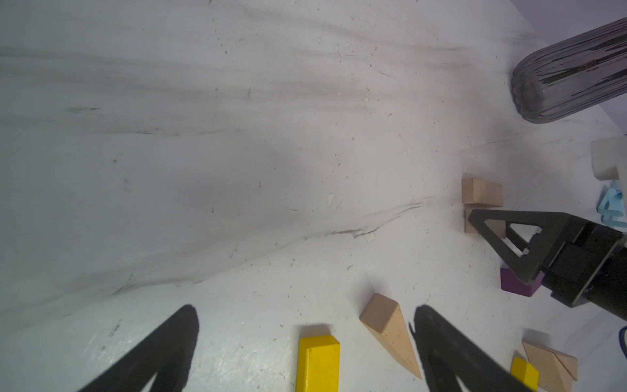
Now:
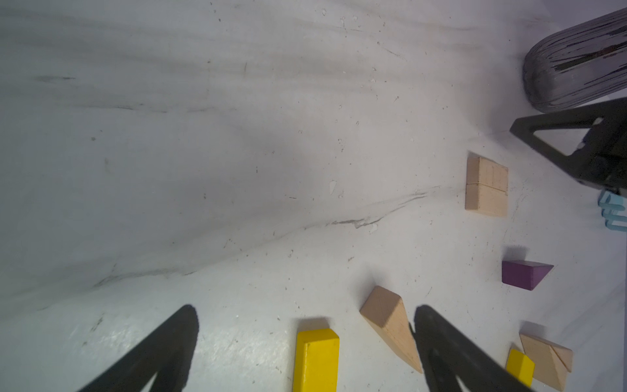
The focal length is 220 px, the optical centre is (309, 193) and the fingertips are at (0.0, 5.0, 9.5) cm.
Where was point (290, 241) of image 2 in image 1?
[291, 251]
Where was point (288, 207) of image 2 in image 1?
[289, 219]
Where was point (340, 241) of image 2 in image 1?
[339, 250]
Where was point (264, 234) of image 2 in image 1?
[267, 244]
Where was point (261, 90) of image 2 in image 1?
[263, 113]
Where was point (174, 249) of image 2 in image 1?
[185, 259]
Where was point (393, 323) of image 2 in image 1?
[392, 329]
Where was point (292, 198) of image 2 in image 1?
[293, 210]
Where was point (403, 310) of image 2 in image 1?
[401, 316]
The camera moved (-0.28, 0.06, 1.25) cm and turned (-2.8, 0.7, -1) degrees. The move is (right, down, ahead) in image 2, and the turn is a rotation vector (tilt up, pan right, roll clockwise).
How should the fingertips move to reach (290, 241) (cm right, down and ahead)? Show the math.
Same point in image 1: (291, 251)
Lens distortion: small
Corrected for the turn = (291, 251) rotated by (2.8, -0.7, 1) degrees = (288, 239)
Disparity in x = 288 - 290 = -2 px, too small to triangulate
Depth ≈ 16.6 cm
Right of the camera ≈ -1.4 cm
Down from the camera ≈ 3.4 cm
From the fingertips = (right, down, depth) - fingertips = (-1.4, 3.4, 16.6) - (0.0, 5.0, 9.5) = (-1.4, -1.6, 7.1) cm
Between the fingers? no
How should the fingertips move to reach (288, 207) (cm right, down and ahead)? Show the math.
Same point in image 1: (289, 219)
Lens distortion: small
Corrected for the turn = (289, 219) rotated by (2.8, -0.7, 1) degrees = (286, 208)
Disparity in x = 286 - 288 = -2 px, too small to triangulate
Depth ≈ 16.6 cm
Right of the camera = (x - centre x) × depth / focal length = (288 - 309) × 16.6 / 220 = -1.6 cm
Down from the camera = (y - centre y) × depth / focal length = (207 - 193) × 16.6 / 220 = 1.1 cm
From the fingertips = (right, down, depth) - fingertips = (-1.6, 1.1, 16.6) - (0.0, 5.0, 9.5) = (-1.6, -3.9, 7.1) cm
Between the fingers? no
